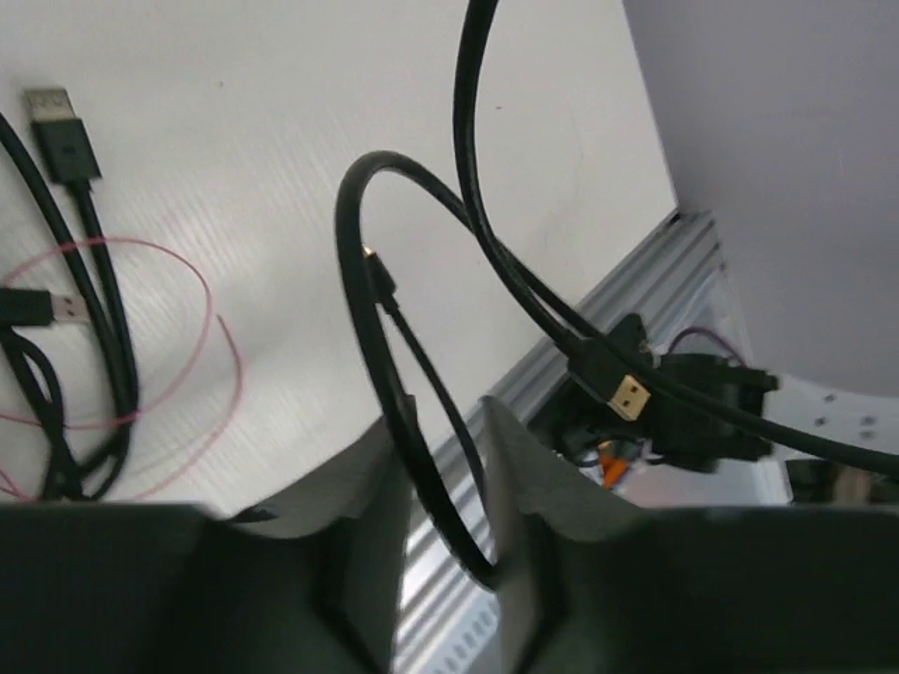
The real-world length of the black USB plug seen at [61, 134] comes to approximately 42 mm.
